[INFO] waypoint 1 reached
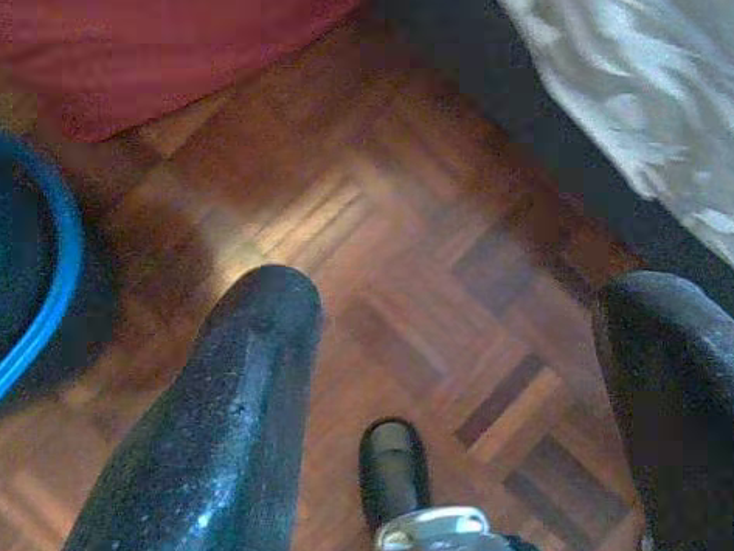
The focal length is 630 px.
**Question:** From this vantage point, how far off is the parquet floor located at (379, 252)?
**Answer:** ~68.0 cm

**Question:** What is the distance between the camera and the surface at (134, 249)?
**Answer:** ~69.0 cm

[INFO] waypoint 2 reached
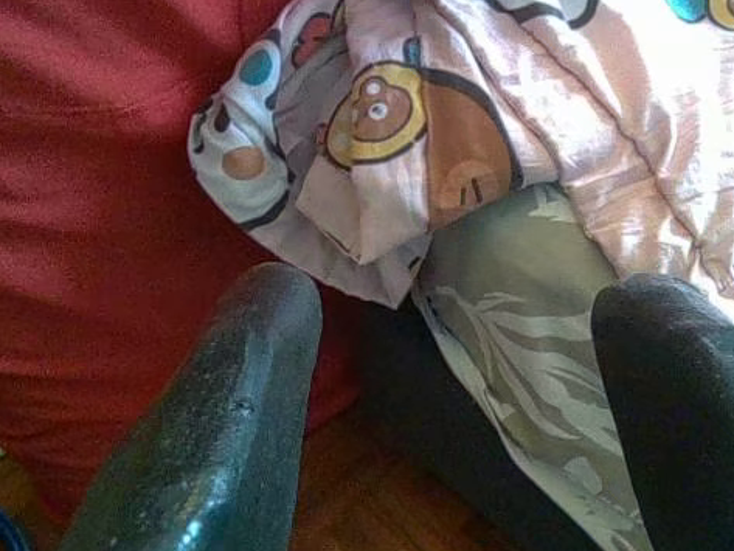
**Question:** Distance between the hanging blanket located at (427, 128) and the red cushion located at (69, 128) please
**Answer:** ~23.1 cm

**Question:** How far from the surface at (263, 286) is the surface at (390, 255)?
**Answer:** ~37.1 cm

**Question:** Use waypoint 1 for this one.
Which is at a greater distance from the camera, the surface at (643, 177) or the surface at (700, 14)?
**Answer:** the surface at (643, 177)

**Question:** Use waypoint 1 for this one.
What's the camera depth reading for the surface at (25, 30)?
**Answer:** ~47.7 cm

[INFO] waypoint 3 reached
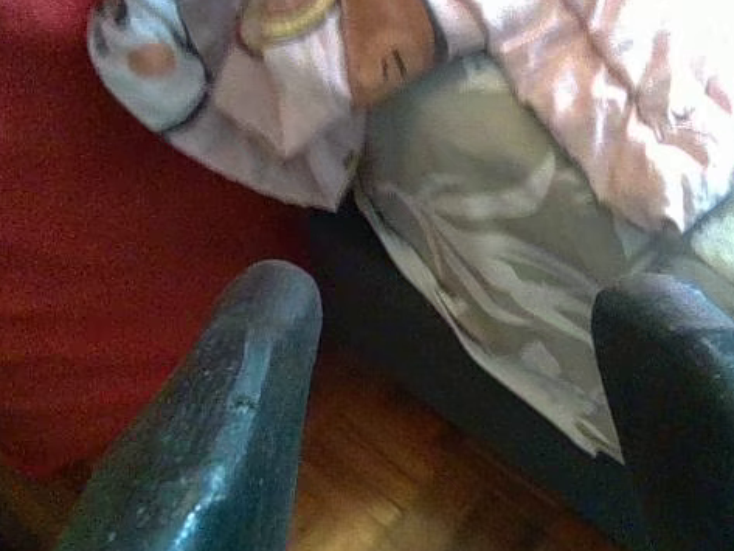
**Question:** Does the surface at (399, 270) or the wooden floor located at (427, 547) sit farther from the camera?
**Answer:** the wooden floor located at (427, 547)

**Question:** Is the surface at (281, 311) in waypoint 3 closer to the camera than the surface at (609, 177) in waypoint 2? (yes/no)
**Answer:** yes

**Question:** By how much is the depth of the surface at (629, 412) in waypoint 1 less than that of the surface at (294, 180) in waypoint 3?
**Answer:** 38.6 cm

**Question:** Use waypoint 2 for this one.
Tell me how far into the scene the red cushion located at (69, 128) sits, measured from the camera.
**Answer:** ~41.4 cm

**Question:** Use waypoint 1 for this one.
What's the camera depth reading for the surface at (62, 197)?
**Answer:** ~46.8 cm

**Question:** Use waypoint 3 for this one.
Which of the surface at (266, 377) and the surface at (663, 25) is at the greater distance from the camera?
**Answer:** the surface at (663, 25)

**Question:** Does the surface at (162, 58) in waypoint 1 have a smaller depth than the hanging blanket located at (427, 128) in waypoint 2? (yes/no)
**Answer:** no

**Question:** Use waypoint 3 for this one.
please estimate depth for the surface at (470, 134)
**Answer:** ~39.6 cm

